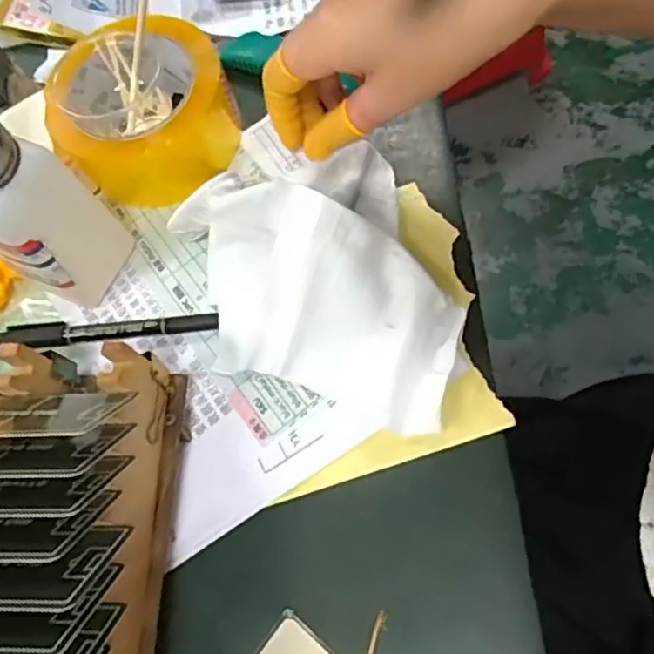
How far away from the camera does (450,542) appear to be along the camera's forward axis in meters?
0.314

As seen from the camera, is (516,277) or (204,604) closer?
(204,604)

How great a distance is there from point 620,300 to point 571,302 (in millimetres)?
82

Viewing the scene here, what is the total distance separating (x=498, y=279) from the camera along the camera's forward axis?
3.757ft

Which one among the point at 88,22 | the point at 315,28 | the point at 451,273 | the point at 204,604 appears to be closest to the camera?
the point at 315,28

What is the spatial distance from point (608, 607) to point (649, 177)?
0.967 metres

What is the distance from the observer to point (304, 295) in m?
0.346

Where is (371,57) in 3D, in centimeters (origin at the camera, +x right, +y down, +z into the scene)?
(2.1, -12.5, 27.9)

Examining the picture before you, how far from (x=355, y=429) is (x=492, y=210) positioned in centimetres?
95.1

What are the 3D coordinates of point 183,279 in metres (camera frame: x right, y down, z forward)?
(-0.087, -0.030, 0.375)

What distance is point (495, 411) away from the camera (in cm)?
32.7

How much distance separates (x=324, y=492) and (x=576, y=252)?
0.968 meters

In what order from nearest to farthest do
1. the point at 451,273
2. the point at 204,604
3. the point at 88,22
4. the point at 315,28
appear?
the point at 315,28 < the point at 204,604 < the point at 451,273 < the point at 88,22

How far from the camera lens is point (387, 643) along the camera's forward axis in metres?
0.298

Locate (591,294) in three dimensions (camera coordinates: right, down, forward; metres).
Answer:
(0.464, -0.059, 1.100)

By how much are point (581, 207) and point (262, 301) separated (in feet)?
3.194

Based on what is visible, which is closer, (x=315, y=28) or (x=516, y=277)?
(x=315, y=28)

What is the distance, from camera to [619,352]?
1073 mm

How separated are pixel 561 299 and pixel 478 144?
1.133ft

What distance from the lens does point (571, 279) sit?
1.125m

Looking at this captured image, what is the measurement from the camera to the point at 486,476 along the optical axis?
31.8 cm

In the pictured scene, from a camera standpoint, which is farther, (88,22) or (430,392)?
(88,22)

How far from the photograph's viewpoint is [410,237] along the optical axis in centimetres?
36.9
